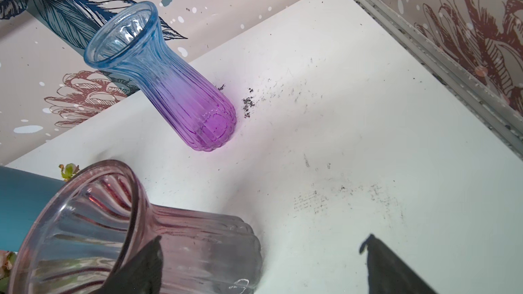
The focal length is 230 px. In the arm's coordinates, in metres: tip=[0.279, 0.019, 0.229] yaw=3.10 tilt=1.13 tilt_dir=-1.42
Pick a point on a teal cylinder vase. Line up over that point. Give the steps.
Teal cylinder vase: at (10, 197)
Spot straight below the gripper: (335, 276)
Offset right in the image: about -0.317 m
Offset up in the image: about 0.071 m
Image right, in the arm's axes = (cos(yaw), sin(yaw)) = (cos(3.10), sin(3.10)) = (-0.999, 0.042)
Image up, in the arm's axes = (-sin(yaw), cos(yaw)) = (-0.042, -0.999)
Move = offset right * image right + offset up * image up = -0.317 * (-0.999, 0.042) + 0.071 * (-0.042, -0.999) = (0.314, -0.084) m
Target = tip + move = (0.279, 0.019) + (0.314, -0.084) = (0.593, -0.065) m
Length of the move = sqrt(0.314^2 + (-0.084)^2) = 0.325 m
Lined up already (within 0.02 m)? 0.325 >= 0.02, so no
